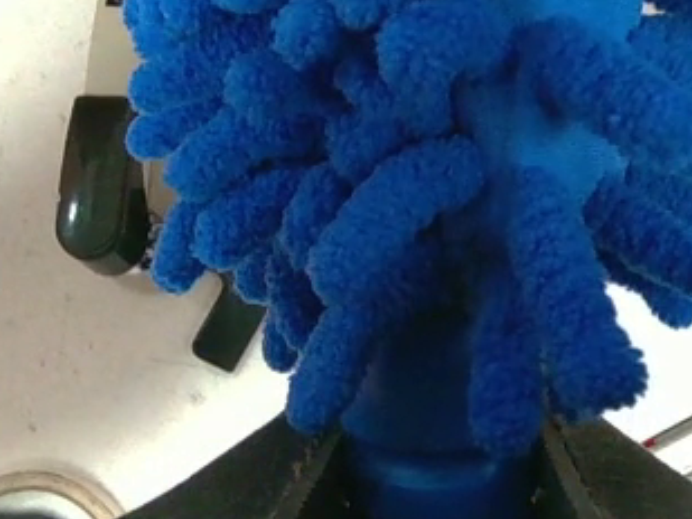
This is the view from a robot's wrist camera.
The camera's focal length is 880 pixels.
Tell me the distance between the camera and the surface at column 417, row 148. 9.0 centimeters
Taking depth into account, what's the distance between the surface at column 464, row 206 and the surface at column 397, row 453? 3.1 centimeters
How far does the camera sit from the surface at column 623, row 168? 9.5 centimeters
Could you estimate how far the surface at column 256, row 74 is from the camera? 9.7 centimeters
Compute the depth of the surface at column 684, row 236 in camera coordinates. 9.1 centimeters
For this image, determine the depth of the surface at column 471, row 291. 9.4 centimeters
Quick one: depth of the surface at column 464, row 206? 9.2 centimeters
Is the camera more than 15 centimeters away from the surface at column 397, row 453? no
